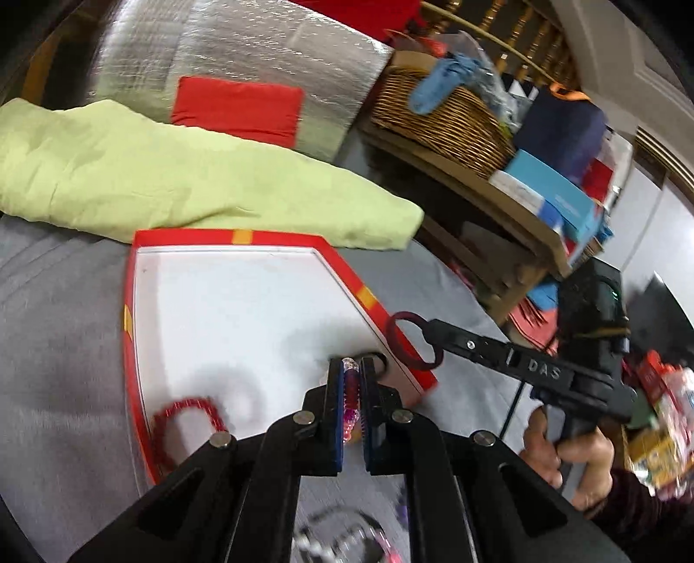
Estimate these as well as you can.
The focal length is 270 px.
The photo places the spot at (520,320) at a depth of 40.3 in.
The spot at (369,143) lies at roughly 38.5 in from the camera.
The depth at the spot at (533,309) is 40.5 in.
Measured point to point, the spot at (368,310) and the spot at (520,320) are 40.9 in apart.
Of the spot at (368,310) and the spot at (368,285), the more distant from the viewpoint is the spot at (368,285).
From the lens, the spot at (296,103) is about 27.2 in away.
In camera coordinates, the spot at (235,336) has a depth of 9.0 in.
